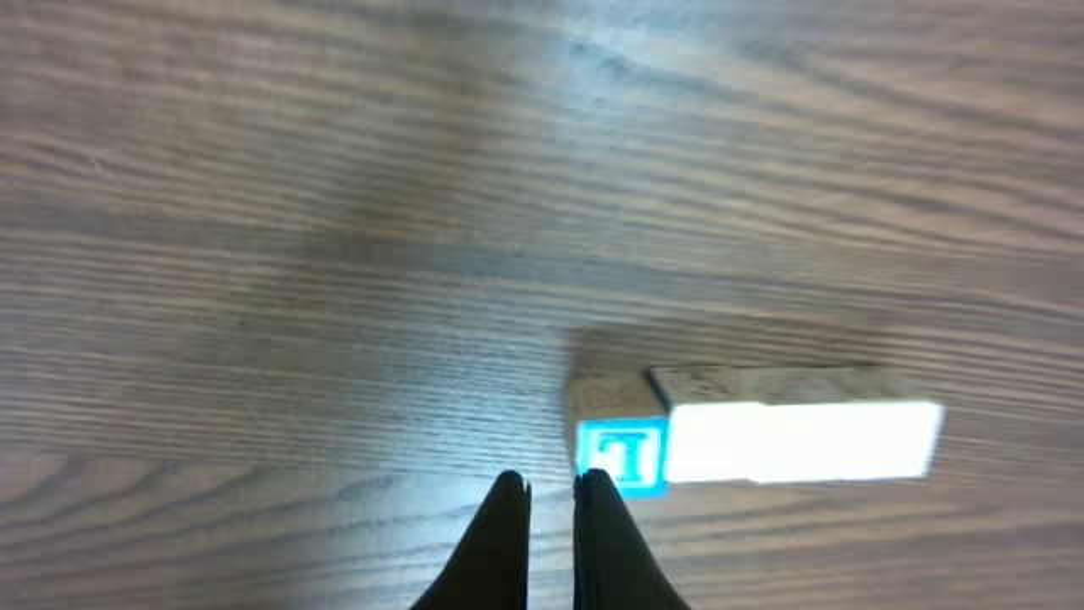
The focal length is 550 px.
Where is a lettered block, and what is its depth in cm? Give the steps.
Pixel: (619, 426)
Edge pixels: (569, 436), (668, 436)
Span in pixels = 668 - 569 = 99 px
Real span ~ 3.1 cm
Distance from the camera = focal length * real span / span in pixels = 550 * 3.1 / 99 = 17.2 cm
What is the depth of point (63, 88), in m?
0.157
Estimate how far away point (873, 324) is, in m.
0.203
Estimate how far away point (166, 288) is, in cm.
17.8
